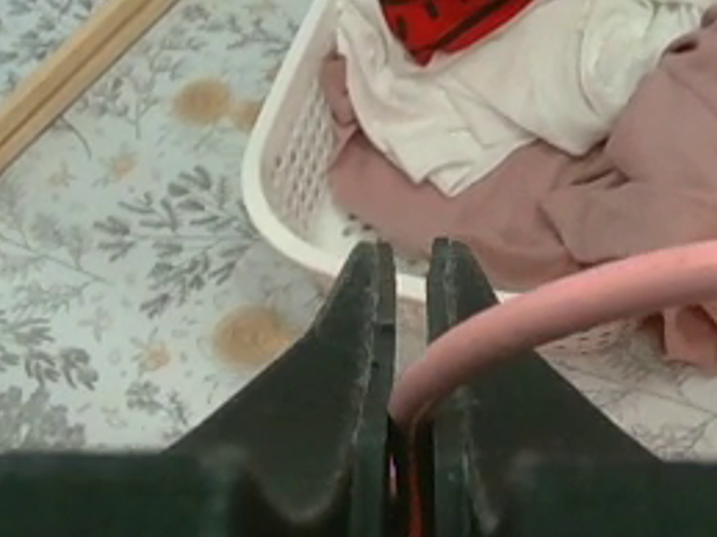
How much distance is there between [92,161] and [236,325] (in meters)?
0.16

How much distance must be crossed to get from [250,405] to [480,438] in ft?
0.07

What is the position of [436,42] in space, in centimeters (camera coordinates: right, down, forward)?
(4.5, -13.2, 62.7)

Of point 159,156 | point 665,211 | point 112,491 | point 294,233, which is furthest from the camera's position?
point 159,156

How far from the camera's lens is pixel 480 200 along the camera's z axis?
2.047 feet

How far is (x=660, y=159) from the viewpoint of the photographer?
20.26 inches

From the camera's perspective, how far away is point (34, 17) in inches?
30.74

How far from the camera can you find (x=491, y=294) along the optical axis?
0.12m

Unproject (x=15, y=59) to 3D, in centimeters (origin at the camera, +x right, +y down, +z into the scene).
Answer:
(-23.9, -14.6, 76.0)

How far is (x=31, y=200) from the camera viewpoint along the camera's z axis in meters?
0.69

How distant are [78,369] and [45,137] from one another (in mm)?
178

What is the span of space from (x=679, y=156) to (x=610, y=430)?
45.1cm

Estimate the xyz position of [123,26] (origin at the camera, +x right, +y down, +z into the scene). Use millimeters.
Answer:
(-160, -165, 735)

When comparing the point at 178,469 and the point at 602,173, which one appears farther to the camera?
the point at 602,173

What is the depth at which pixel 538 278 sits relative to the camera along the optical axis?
58.3cm

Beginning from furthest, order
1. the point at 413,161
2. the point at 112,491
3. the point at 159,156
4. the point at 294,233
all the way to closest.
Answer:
the point at 159,156
the point at 413,161
the point at 294,233
the point at 112,491

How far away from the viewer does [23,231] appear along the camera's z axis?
2.209ft

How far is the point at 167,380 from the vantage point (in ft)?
1.98

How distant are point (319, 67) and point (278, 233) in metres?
0.13

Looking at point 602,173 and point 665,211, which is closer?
point 665,211

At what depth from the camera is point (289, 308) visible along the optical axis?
616mm

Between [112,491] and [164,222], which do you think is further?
[164,222]

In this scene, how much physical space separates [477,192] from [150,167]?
20.8 centimetres
